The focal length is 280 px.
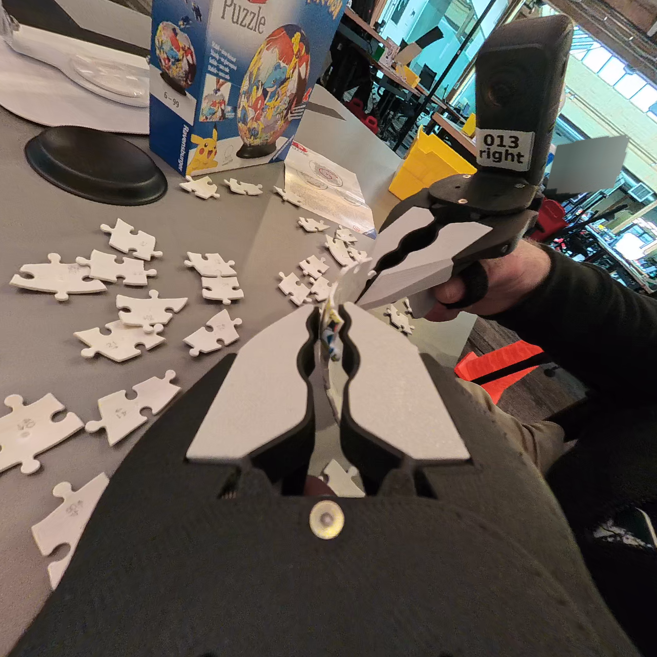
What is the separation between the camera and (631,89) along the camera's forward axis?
178.44 inches

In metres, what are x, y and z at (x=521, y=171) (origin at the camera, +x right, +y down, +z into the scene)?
(0.138, -0.112, 0.197)

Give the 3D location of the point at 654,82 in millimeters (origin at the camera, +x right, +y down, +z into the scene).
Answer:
(5148, -3879, 4349)

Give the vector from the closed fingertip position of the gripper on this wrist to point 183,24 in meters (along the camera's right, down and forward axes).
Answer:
(-0.107, -0.213, 0.060)

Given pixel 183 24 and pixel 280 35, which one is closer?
pixel 183 24

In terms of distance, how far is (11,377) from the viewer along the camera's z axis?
13.1 centimetres

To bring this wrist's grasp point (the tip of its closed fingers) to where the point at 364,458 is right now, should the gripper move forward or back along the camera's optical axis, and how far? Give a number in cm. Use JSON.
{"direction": "back", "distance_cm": 7.2}

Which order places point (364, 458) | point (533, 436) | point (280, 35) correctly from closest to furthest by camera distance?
1. point (364, 458)
2. point (280, 35)
3. point (533, 436)

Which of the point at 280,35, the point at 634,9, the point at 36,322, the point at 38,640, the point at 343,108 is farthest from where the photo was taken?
the point at 634,9

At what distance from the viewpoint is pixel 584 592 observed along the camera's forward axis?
0.144ft

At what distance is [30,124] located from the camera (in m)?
0.22

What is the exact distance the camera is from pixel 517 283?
24.0 centimetres

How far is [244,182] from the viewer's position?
32.9 centimetres

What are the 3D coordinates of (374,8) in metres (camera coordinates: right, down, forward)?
(0.390, -2.731, 2.354)

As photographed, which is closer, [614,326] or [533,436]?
[614,326]

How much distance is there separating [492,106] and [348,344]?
0.19m

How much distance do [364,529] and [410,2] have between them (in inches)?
266.24

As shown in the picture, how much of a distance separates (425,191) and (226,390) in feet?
0.72

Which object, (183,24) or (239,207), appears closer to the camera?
(183,24)

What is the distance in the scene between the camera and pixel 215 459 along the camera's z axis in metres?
0.06

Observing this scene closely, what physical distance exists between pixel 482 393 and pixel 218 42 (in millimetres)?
478

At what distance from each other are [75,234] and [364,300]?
20.1 cm

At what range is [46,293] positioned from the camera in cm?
15.9

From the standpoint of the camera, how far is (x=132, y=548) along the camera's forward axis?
0.05 m

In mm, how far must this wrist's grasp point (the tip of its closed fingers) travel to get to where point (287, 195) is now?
273

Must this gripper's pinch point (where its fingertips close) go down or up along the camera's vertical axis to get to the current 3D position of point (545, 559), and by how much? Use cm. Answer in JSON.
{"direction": "down", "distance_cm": 5.0}

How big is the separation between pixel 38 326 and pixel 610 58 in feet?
25.89
